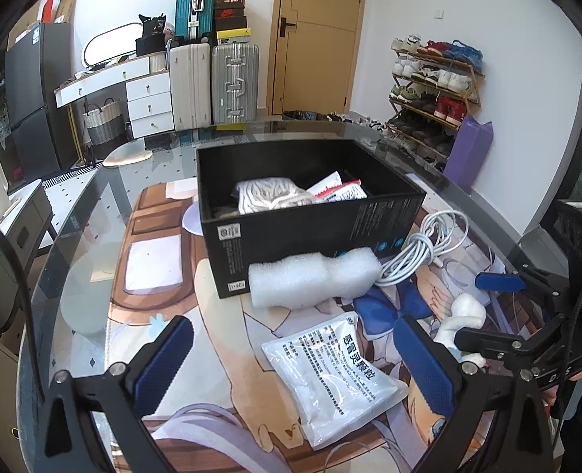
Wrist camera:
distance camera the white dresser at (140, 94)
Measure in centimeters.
About 127.1 centimeters from the camera.
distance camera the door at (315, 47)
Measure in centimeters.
About 182.5 centimeters from the camera.
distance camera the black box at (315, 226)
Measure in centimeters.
About 15.7 centimeters from the camera.
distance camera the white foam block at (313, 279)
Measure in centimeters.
About 15.4 centimeters from the camera.
